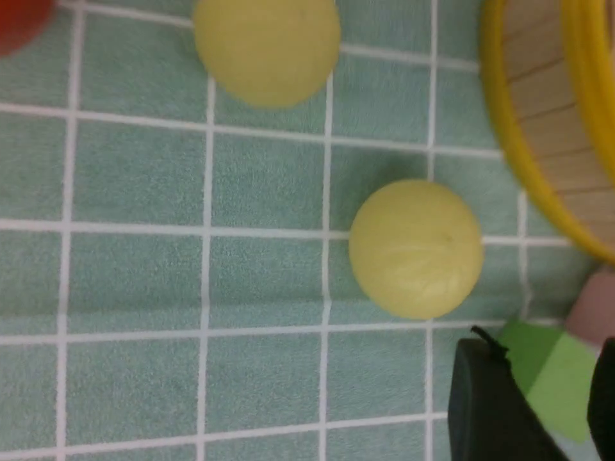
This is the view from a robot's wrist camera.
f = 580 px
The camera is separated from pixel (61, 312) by 20.4 centimeters.
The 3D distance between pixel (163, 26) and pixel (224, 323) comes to 11.6 centimeters.
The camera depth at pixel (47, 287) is 20.4 centimeters.
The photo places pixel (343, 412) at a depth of 23.4 centimeters.
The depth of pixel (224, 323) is 22.1 centimeters.
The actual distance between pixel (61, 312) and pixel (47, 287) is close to 1.0 centimeters.
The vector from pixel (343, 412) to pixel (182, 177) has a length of 11.4 centimeters.
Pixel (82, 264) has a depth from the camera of 20.8 centimeters.
